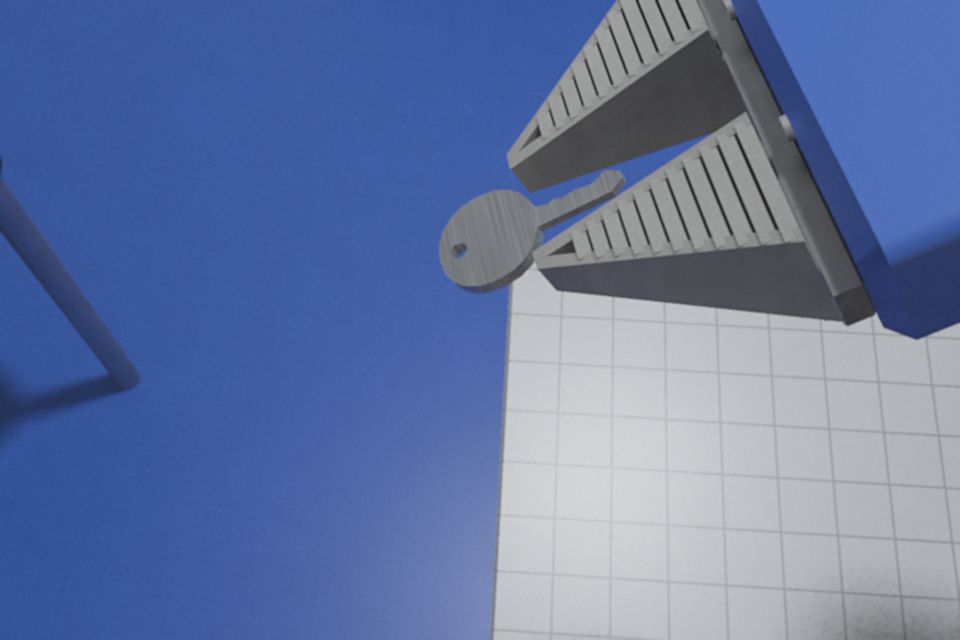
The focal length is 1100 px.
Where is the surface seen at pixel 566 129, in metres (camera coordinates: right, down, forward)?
(0.018, -0.040, 0.230)

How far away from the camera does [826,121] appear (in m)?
0.190

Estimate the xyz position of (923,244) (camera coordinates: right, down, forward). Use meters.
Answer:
(0.070, -0.012, 0.173)

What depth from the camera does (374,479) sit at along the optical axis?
1254mm

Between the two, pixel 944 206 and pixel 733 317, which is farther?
pixel 733 317

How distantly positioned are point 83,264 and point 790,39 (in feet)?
4.258

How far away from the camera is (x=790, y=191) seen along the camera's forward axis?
200 millimetres

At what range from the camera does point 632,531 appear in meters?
0.526

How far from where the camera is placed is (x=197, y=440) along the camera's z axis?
127.4cm

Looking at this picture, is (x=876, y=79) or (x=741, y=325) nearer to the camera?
(x=876, y=79)

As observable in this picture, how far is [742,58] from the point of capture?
21.9 centimetres

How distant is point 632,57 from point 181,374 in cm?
115.9

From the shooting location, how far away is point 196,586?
120.1 centimetres

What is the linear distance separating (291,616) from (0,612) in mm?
315

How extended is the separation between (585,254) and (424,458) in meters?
1.069

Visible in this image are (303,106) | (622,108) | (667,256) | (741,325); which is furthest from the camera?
(303,106)

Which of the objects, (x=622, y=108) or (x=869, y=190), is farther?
(x=622, y=108)

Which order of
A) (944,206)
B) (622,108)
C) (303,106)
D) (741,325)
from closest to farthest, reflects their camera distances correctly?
(944,206) < (622,108) < (741,325) < (303,106)

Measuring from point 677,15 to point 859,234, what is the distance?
0.067 metres

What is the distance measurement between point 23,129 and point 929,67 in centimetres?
146.7

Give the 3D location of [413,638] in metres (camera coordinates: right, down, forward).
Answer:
(-0.071, 0.342, 1.177)

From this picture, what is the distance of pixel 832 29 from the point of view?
198 mm

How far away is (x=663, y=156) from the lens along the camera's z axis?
4.755 ft
